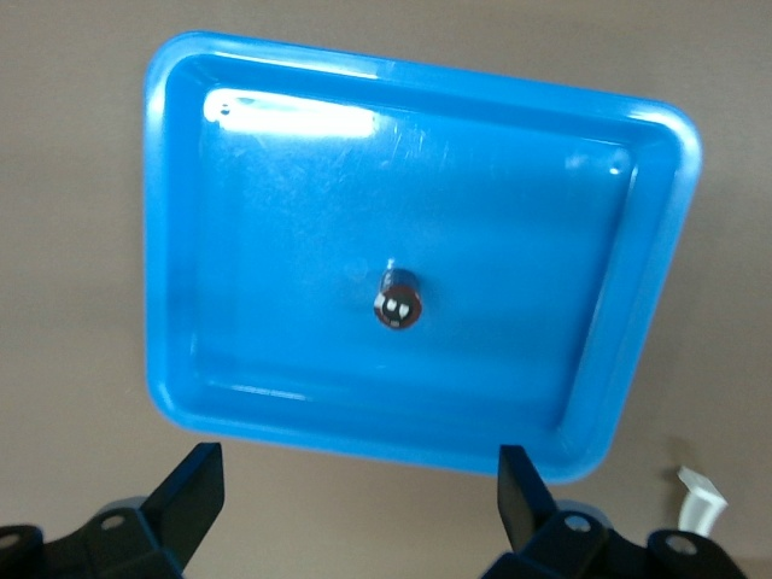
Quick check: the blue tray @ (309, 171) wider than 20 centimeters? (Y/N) Y
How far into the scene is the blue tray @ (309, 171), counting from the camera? From the viewpoint of this photo, the blue tray @ (309, 171) is 31.0 centimeters away.
